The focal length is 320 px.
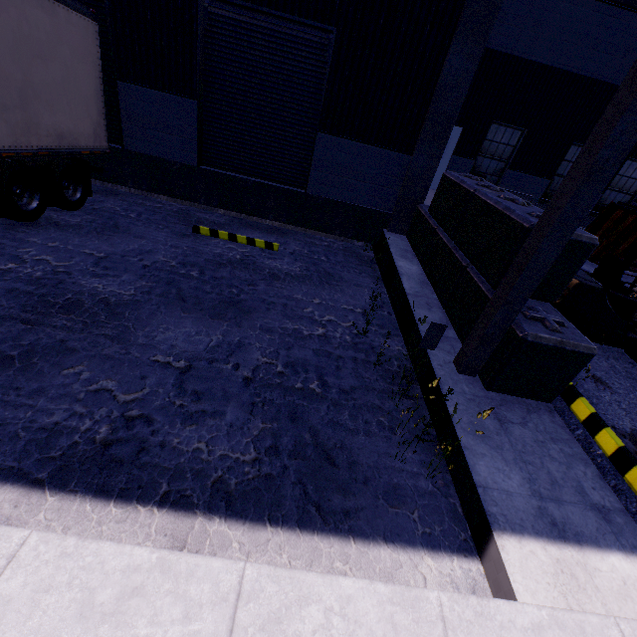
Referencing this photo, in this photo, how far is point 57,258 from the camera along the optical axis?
5.52 m

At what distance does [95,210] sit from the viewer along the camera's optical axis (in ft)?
25.7

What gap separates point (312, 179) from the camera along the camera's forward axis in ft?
28.5

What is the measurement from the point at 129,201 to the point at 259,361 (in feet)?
24.9

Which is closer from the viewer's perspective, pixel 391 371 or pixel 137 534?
pixel 137 534

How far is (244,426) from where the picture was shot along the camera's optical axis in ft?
11.2

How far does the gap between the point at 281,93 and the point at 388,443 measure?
327 inches

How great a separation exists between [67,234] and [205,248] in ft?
8.59

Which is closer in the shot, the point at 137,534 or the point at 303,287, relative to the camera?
the point at 137,534

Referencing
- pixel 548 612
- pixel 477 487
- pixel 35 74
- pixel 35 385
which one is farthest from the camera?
pixel 35 74

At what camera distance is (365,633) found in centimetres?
181

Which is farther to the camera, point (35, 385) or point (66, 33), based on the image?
point (66, 33)

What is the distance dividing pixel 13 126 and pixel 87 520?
695 cm

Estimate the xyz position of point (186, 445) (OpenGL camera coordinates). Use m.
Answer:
(-1.27, -1.22, -3.07)

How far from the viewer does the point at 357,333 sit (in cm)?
556

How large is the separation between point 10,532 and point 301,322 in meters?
4.08

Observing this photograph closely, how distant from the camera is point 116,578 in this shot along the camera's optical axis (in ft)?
5.80

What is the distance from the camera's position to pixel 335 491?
9.87 ft

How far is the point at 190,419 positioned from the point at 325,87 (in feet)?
26.3

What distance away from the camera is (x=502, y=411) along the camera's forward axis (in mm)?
3941

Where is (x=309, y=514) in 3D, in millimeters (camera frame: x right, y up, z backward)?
(-82, -1704, -2775)

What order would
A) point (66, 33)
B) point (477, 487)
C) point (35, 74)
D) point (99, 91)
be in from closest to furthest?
point (477, 487)
point (35, 74)
point (66, 33)
point (99, 91)

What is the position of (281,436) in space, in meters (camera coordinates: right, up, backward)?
(-0.40, -1.26, -3.40)
